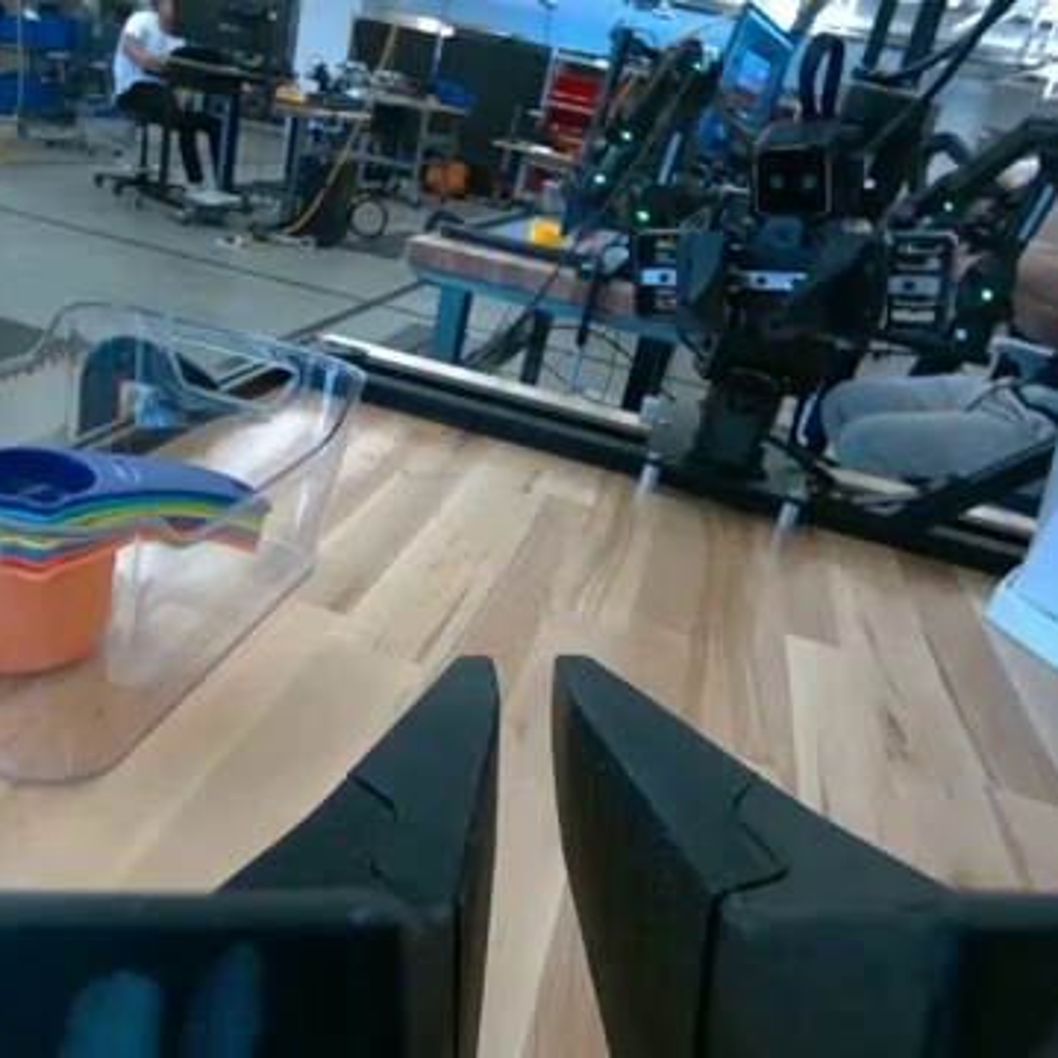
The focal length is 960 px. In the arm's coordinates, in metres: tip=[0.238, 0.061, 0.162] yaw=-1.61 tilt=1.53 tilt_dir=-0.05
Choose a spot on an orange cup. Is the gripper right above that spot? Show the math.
Orange cup: pixel (7, 618)
Going straight down, the gripper lands: below the picture
Gap right in the picture ~ -0.157 m
Gap up in the picture ~ 0.228 m
Picture right, in the arm's axes = (cos(yaw), sin(yaw)) = (cos(-1.61), sin(-1.61)) = (-0.039, -0.999)
Picture up, in the arm's axes = (-sin(yaw), cos(yaw)) = (0.999, -0.039)
Move = gap right * picture right + gap up * picture up = -0.157 * (-0.039, -0.999) + 0.228 * (0.999, -0.039) = (0.234, 0.148) m
New position = tip + move = (0.238, 0.061) + (0.234, 0.148) = (0.472, 0.209) m
Distance to move = sqrt(0.234**2 + 0.148**2) = 0.277 m
Lined up (within 0.02 m)? 0.277 >= 0.02, so no
